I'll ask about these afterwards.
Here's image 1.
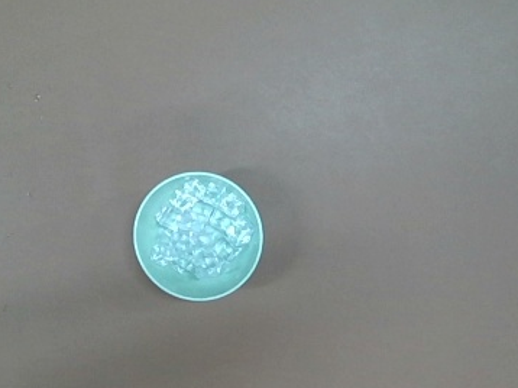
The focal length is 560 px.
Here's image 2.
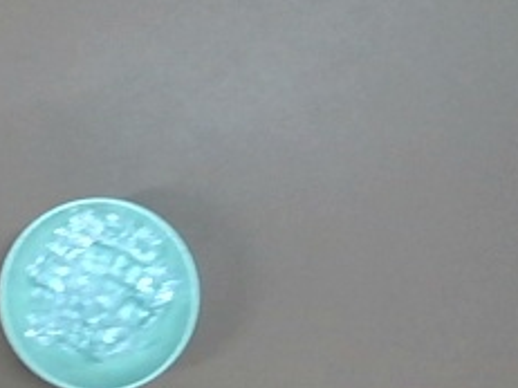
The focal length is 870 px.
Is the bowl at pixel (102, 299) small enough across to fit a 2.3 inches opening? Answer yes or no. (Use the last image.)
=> No
